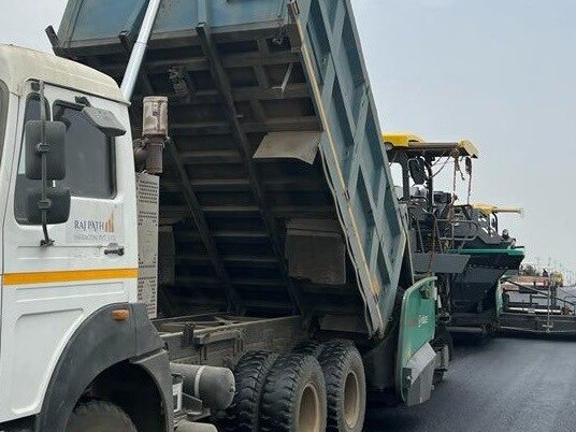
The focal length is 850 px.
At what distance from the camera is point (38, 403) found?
373cm

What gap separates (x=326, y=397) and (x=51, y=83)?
4103 millimetres

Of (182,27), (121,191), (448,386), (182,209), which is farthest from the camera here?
(448,386)

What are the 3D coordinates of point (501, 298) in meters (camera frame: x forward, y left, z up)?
(19.37, -4.60, -1.76)

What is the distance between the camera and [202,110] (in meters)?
6.45

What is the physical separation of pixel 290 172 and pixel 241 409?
184 cm

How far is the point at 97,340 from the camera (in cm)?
415

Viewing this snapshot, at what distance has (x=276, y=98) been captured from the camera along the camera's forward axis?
6250 millimetres

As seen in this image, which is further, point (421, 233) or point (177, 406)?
point (421, 233)

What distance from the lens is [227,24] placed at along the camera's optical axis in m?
5.85

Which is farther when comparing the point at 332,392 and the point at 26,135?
the point at 332,392

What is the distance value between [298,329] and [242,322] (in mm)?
986

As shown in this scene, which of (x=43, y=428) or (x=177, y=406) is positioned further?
(x=177, y=406)

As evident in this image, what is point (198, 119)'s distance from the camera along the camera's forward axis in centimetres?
652

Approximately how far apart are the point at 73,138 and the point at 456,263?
875 centimetres

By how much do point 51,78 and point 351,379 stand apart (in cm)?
460

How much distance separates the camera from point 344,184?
6.94 metres

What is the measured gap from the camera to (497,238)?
16567mm

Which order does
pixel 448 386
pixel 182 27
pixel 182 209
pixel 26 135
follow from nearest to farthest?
pixel 26 135 → pixel 182 27 → pixel 182 209 → pixel 448 386

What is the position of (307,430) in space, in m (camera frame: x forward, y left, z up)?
(7.00, -0.15, -1.70)

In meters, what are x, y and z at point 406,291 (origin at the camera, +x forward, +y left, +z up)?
(8.47, -1.13, -0.72)

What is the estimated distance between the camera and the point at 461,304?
55.2 feet

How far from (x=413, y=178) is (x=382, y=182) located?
4.95m
